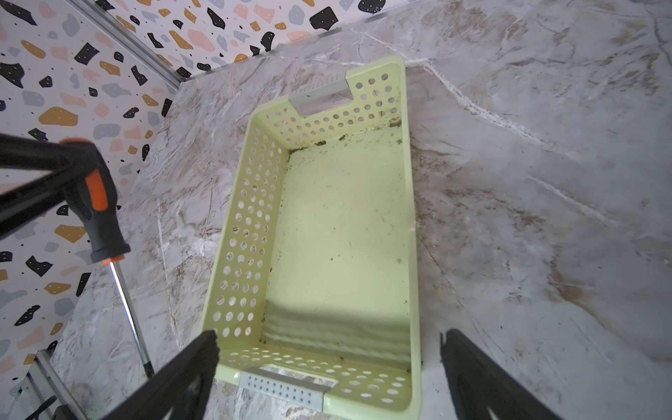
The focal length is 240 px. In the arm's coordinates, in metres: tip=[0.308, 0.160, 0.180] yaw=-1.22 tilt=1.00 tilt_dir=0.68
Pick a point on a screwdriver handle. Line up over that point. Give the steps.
Screwdriver handle: pixel (92, 193)
Where the gripper would land: (405, 335)
Offset right in the image ≈ -0.190 m
Offset up in the image ≈ 0.096 m
Image right, in the arm's axes = (cos(yaw), sin(yaw)) = (cos(-1.22), sin(-1.22)) = (0.344, -0.939)
Image up, in the arm's axes = (-sin(yaw), cos(yaw)) = (0.939, 0.344)
Move = offset right · image right + offset up · image up = -0.190 · (0.344, -0.939) + 0.096 · (0.939, 0.344) = (0.025, 0.211) m
New position = tip + move = (0.308, 0.160) + (0.025, 0.211) = (0.333, 0.371) m
Distance to move = √(0.025² + 0.211²) = 0.212 m
Lined up to begin with (within 0.02 m)? 0.212 ≥ 0.02, so no
